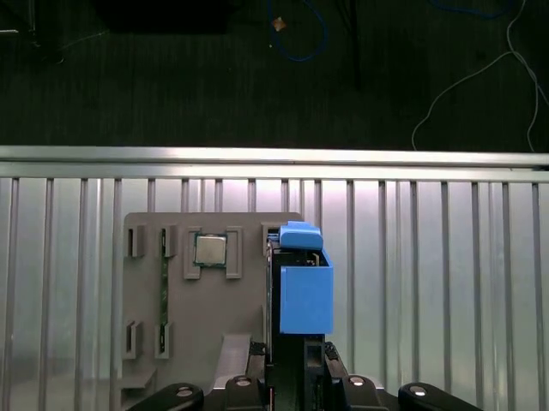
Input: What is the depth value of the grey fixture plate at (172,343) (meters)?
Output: 0.381 m.
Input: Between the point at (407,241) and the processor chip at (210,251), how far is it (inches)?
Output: 9.3 in.
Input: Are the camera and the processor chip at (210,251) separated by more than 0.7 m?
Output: Nope.
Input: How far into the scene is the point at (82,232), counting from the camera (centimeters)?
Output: 39.2 cm.
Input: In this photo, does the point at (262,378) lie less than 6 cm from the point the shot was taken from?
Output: Nope.
